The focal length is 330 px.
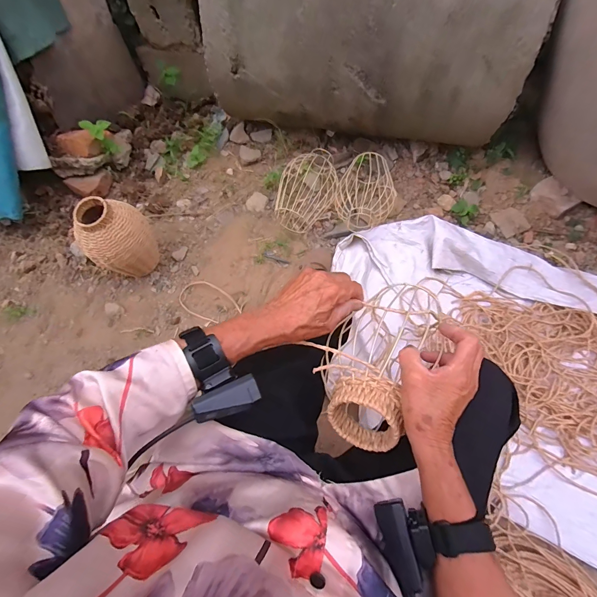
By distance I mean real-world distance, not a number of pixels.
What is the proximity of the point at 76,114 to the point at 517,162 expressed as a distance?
1518mm

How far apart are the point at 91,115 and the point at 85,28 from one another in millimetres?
252

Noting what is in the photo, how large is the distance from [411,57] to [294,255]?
1.963ft

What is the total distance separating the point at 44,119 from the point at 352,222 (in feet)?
3.407

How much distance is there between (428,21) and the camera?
2.606ft

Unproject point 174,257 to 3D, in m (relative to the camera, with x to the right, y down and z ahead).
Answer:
(-0.389, -0.128, 1.034)

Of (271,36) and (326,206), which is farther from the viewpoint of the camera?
(326,206)

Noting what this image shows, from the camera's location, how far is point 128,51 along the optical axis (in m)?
1.206

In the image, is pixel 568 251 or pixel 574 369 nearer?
pixel 574 369

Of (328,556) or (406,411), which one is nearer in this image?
(328,556)

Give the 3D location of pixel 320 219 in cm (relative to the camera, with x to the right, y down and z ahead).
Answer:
(7.4, -26.1, 108.5)

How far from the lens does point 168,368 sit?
0.329 m

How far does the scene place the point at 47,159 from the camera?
105.3cm

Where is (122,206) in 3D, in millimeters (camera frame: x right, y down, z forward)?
(-464, -243, 870)

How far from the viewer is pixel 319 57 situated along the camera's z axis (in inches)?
34.40

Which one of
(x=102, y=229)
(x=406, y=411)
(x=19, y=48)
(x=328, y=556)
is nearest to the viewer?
(x=328, y=556)

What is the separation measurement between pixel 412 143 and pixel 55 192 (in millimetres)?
1244

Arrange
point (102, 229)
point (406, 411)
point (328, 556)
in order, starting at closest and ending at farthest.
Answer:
point (328, 556), point (406, 411), point (102, 229)

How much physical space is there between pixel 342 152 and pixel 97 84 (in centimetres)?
89.2

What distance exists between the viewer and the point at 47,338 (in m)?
0.991

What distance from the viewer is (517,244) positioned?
1.032m

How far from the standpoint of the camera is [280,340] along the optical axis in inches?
14.37

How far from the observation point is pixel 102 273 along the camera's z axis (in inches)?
40.32
